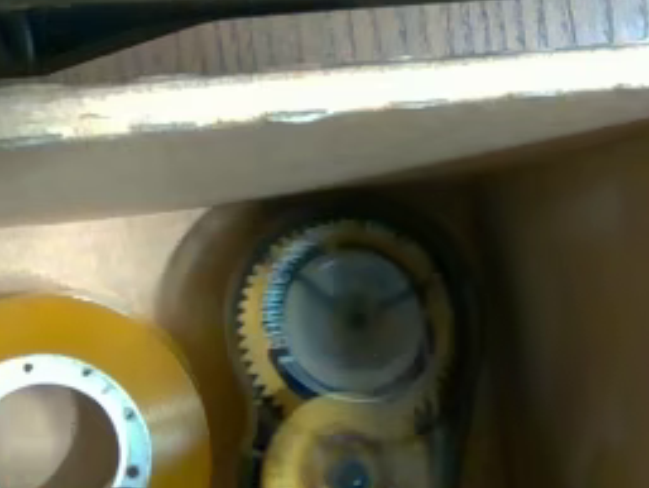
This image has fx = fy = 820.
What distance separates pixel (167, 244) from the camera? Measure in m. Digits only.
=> 0.158
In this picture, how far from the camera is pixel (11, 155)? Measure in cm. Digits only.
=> 6.5
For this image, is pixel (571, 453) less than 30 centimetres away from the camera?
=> yes
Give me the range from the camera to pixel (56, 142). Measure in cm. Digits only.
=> 6.2
